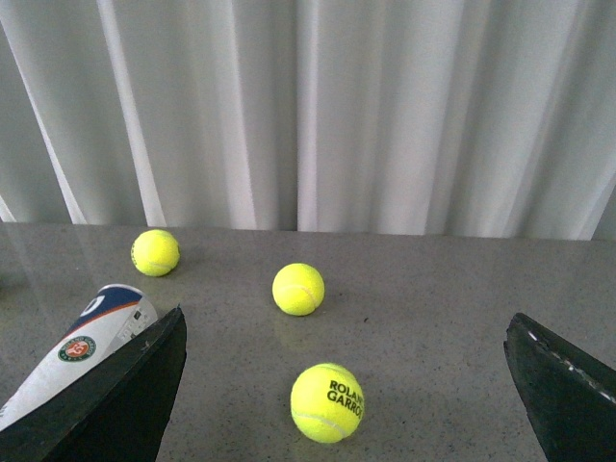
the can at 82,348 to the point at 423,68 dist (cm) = 56
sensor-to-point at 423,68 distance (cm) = 56
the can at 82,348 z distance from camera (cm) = 36
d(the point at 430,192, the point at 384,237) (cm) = 11
